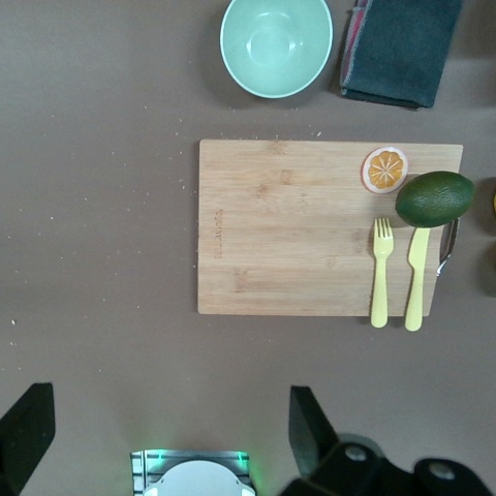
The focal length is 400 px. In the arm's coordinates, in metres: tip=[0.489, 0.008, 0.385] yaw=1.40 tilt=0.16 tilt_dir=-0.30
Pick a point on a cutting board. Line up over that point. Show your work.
Cutting board: pixel (287, 211)
Spot straight below the gripper: (196, 214)
Error right in the picture ~ 0.119 m
Error up in the picture ~ 0.006 m
Picture right, in the arm's axes = (cos(yaw), sin(yaw)) = (cos(1.40), sin(1.40)) = (0.170, 0.985)
Picture up, in the arm's axes = (-sin(yaw), cos(yaw)) = (-0.985, 0.170)
Move = error right * picture right + error up * picture up = 0.119 * (0.170, 0.985) + 0.006 * (-0.985, 0.170) = (0.014, 0.118) m
New position = tip + move = (0.489, 0.008) + (0.014, 0.118) = (0.503, 0.126) m
Distance to move = sqrt(0.014**2 + 0.118**2) = 0.119 m
Lined up before the move (within 0.02 m)? 0.119 >= 0.02, so no
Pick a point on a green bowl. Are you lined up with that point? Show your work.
Green bowl: pixel (276, 41)
Spot straight below the gripper: (196, 214)
Error right in the picture ~ 0.096 m
Error up in the picture ~ 0.205 m
Picture right, in the arm's axes = (cos(yaw), sin(yaw)) = (cos(1.40), sin(1.40)) = (0.170, 0.985)
Picture up, in the arm's axes = (-sin(yaw), cos(yaw)) = (-0.985, 0.170)
Move = error right * picture right + error up * picture up = 0.096 * (0.170, 0.985) + 0.205 * (-0.985, 0.170) = (-0.186, 0.129) m
New position = tip + move = (0.489, 0.008) + (-0.186, 0.129) = (0.303, 0.137) m
Distance to move = sqrt((-0.186)**2 + 0.129**2) = 0.226 m
Lined up (within 0.02 m)? 0.226 >= 0.02, so no
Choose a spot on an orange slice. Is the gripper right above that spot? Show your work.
Orange slice: pixel (383, 173)
Spot straight below the gripper: (196, 214)
Error right in the picture ~ 0.235 m
Error up in the picture ~ 0.054 m
Picture right, in the arm's axes = (cos(yaw), sin(yaw)) = (cos(1.40), sin(1.40)) = (0.170, 0.985)
Picture up, in the arm's axes = (-sin(yaw), cos(yaw)) = (-0.985, 0.170)
Move = error right * picture right + error up * picture up = 0.235 * (0.170, 0.985) + 0.054 * (-0.985, 0.170) = (-0.013, 0.241) m
New position = tip + move = (0.489, 0.008) + (-0.013, 0.241) = (0.476, 0.249) m
Distance to move = sqrt((-0.013)**2 + 0.241**2) = 0.241 m
Lined up (within 0.02 m)? 0.241 >= 0.02, so no
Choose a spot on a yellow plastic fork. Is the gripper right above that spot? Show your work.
Yellow plastic fork: pixel (383, 243)
Spot straight below the gripper: (196, 214)
Error right in the picture ~ 0.244 m
Error up in the picture ~ -0.035 m
Picture right, in the arm's axes = (cos(yaw), sin(yaw)) = (cos(1.40), sin(1.40)) = (0.170, 0.985)
Picture up, in the arm's axes = (-sin(yaw), cos(yaw)) = (-0.985, 0.170)
Move = error right * picture right + error up * picture up = 0.244 * (0.170, 0.985) + (-0.035) * (-0.985, 0.170) = (0.076, 0.234) m
New position = tip + move = (0.489, 0.008) + (0.076, 0.234) = (0.565, 0.242) m
Distance to move = sqrt(0.076**2 + 0.234**2) = 0.246 m
Lined up (within 0.02 m)? 0.246 >= 0.02, so no
